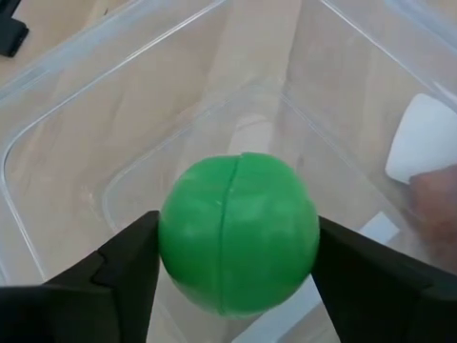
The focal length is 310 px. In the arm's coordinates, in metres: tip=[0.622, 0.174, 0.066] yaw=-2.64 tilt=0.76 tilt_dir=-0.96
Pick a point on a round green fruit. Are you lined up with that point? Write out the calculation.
Round green fruit: pixel (237, 233)
Where the gripper would land if it went straight down: (229, 226)
Offset right in the image ≈ 0.002 m
Offset up in the image ≈ -0.009 m
Image right, in the arm's axes = (cos(yaw), sin(yaw)) = (cos(-2.64), sin(-2.64)) = (-0.877, -0.481)
Image up, in the arm's axes = (-sin(yaw), cos(yaw)) = (0.481, -0.877)
Move = offset right × image right + offset up × image up = 0.002 × (-0.877, -0.481) + (-0.009) × (0.481, -0.877) = (-0.006, 0.007) m
New position = tip + move = (0.622, 0.174) + (-0.006, 0.007) = (0.616, 0.181) m
Distance to move = √((-0.006)² + 0.007²) = 0.009 m
Lined up (within 0.02 m)? 0.009 < 0.02, so yes
